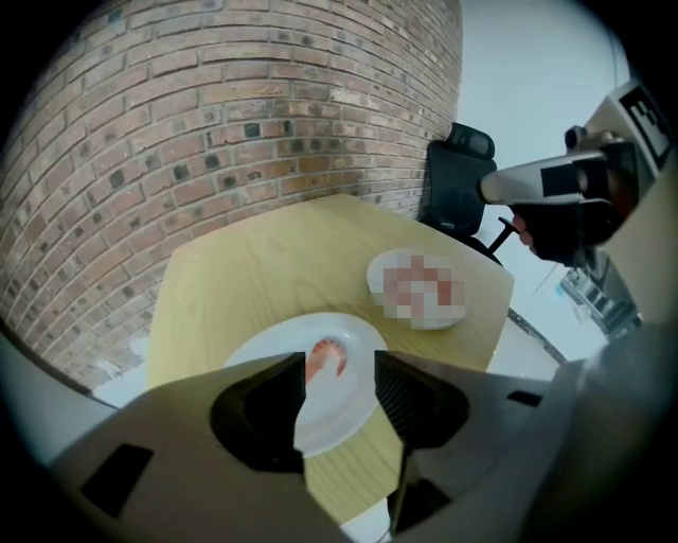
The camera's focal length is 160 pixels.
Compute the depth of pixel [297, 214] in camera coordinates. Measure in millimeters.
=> The camera is 436 mm from pixel [297, 214].
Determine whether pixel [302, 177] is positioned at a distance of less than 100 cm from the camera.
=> Yes.
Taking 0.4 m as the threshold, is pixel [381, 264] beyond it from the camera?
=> No.
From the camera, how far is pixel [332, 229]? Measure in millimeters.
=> About 362 mm from the camera.
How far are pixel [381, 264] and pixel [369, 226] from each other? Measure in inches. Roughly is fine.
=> Around 6 in, point to point.
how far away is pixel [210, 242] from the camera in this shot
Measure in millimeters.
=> It's about 343 mm away.
